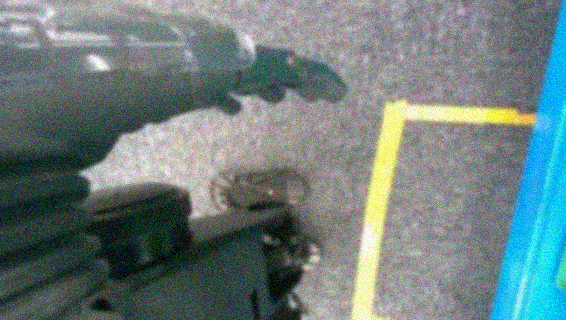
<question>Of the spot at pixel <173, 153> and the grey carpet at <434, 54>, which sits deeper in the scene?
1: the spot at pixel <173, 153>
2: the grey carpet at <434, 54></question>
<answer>1: the spot at pixel <173, 153></answer>
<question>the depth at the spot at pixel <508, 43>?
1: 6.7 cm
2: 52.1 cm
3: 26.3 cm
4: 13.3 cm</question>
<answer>2: 52.1 cm</answer>
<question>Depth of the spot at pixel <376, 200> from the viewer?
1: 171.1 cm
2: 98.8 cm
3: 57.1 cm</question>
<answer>3: 57.1 cm</answer>
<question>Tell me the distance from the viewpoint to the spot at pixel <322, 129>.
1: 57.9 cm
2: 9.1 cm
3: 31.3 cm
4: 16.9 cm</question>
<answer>1: 57.9 cm</answer>
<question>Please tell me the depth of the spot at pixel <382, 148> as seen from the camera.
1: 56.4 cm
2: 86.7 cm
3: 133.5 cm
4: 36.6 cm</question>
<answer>1: 56.4 cm</answer>
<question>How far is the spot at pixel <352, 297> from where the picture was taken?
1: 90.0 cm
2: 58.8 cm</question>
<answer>2: 58.8 cm</answer>
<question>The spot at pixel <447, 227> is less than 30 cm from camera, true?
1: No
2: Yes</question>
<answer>1: No</answer>
